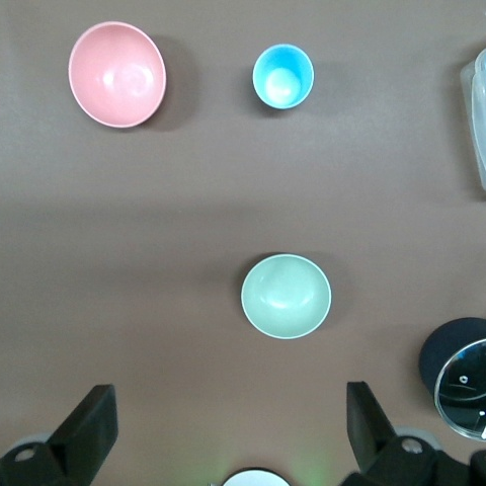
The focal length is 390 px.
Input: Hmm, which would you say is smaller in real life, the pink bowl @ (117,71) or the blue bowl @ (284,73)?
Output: the blue bowl
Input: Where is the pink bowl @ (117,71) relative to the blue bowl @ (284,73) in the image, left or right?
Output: left
